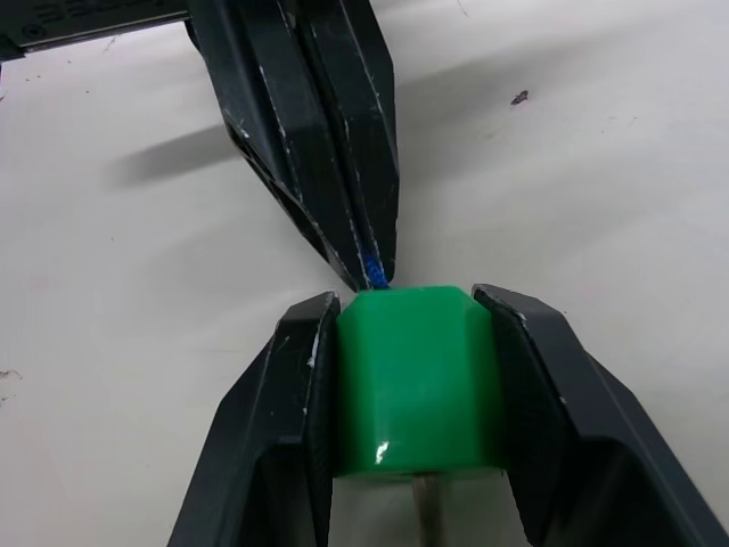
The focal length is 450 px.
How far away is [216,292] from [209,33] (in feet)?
0.191

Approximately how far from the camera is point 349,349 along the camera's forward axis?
77 millimetres

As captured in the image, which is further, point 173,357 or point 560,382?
point 173,357

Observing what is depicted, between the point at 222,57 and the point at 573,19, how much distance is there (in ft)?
0.422

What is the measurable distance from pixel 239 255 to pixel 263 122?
44 millimetres

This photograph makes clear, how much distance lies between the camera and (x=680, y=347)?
96 millimetres

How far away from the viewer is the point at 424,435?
6.7 cm

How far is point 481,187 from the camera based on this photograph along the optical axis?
0.120 m

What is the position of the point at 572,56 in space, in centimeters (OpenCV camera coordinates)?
(6.8, -7.0, 14.4)

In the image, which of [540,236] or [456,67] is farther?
[456,67]

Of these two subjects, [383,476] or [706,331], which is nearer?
[383,476]

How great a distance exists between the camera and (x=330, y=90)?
0.275 feet

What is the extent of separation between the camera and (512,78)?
0.141m

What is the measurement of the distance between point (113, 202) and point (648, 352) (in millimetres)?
146

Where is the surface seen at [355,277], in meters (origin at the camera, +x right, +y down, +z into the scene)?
(-0.002, 0.001, 0.088)

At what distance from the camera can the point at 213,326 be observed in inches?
4.24

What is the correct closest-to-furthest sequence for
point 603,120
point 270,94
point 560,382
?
point 560,382 → point 270,94 → point 603,120

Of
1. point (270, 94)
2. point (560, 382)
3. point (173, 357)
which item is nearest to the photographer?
point (560, 382)

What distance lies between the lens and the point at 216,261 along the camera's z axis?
0.117 m

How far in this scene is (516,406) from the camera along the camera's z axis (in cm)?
7.0

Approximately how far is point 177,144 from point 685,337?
0.149 m

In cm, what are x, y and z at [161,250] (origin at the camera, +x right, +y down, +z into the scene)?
(-5.5, -0.5, 12.1)

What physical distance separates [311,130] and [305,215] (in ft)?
0.055
